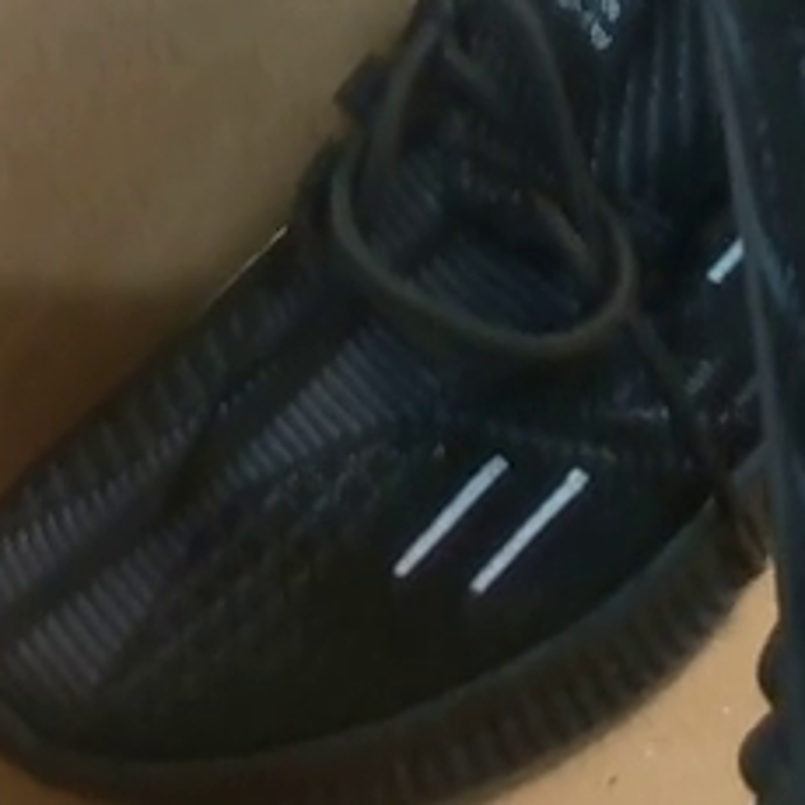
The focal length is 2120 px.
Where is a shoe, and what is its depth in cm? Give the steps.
Position in the image: (411, 512)
Edge pixels: (242, 276), (701, 638)
Span in the image = sqrt((701 - 242)^2 + (638 - 276)^2) = 585 px
True span: about 9.3 cm
Distance from the camera = focal length * true span / span in the image = 2120 * 9.3 / 585 = 33.7 cm
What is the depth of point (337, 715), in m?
0.322
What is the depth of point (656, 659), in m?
0.331
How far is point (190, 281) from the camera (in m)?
0.375
